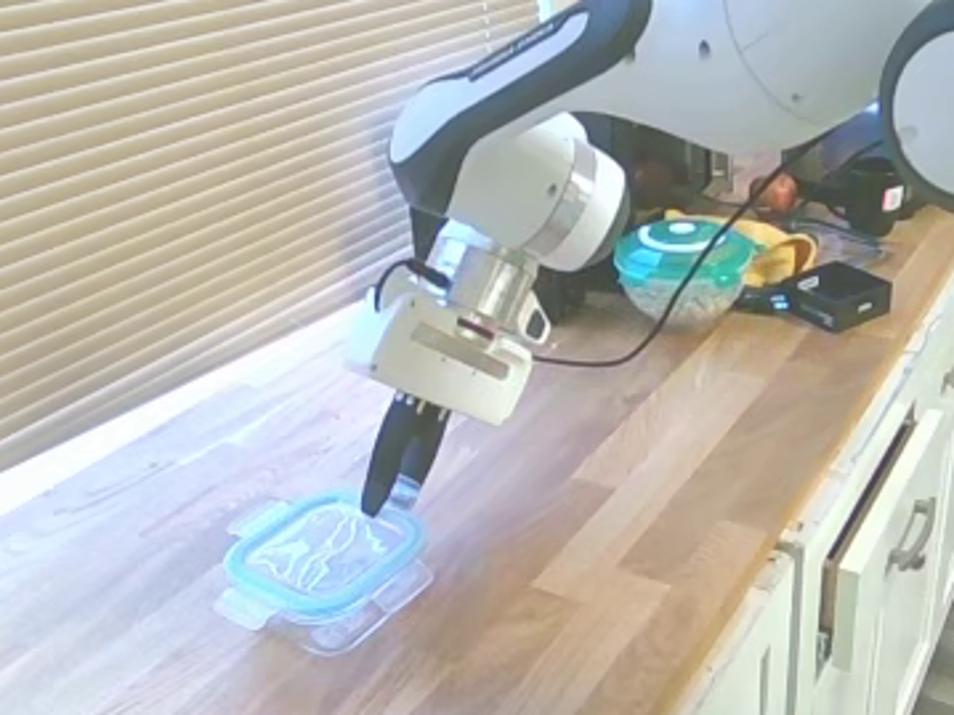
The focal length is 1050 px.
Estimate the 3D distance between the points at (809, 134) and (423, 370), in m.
0.36
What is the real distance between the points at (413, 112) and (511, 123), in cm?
9.5
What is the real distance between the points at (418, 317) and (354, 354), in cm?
5.6
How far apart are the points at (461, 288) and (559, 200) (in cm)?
12.4
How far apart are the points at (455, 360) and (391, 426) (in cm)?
7.2
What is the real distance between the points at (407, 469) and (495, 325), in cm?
13.7
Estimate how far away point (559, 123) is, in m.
0.81
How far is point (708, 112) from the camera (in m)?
0.58
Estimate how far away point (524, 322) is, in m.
0.87
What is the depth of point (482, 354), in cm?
86.7
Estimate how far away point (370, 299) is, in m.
0.78
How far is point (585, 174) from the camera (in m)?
0.74
